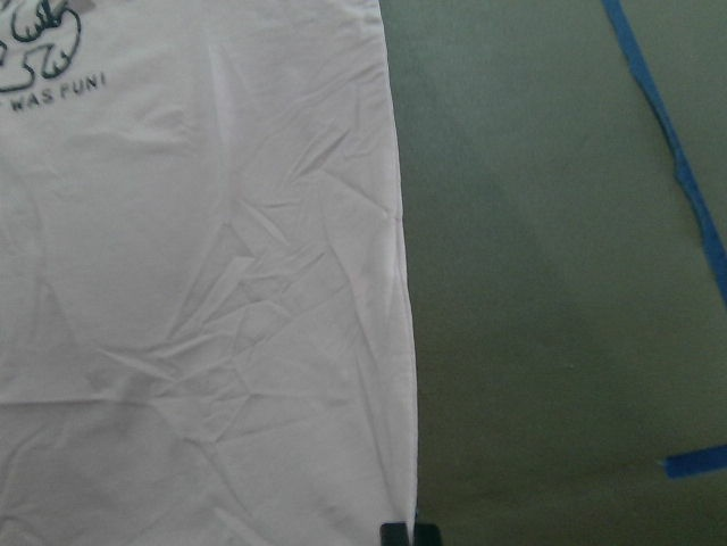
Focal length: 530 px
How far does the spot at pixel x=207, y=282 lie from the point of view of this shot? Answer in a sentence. The camera is separated from the spot at pixel x=207, y=282 by 30.5 cm.
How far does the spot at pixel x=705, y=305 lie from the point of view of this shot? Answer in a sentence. The camera is separated from the spot at pixel x=705, y=305 by 26.7 cm.
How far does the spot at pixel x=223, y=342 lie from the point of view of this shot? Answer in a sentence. The camera is separated from the spot at pixel x=223, y=342 by 29.4 cm.
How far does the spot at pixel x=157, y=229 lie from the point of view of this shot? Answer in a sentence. The camera is separated from the spot at pixel x=157, y=229 by 31.9 cm.
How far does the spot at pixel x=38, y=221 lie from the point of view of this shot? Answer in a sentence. The camera is separated from the spot at pixel x=38, y=221 by 33.3 cm.
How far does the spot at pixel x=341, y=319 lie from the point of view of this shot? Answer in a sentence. The camera is separated from the spot at pixel x=341, y=319 by 28.6 cm.
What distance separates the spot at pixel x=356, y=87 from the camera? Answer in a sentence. Seen from the camera, the spot at pixel x=356, y=87 lies at a depth of 32.9 cm.
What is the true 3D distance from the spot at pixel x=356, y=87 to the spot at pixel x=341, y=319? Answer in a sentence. A straight line from the spot at pixel x=356, y=87 to the spot at pixel x=341, y=319 would be 14.8 cm long.
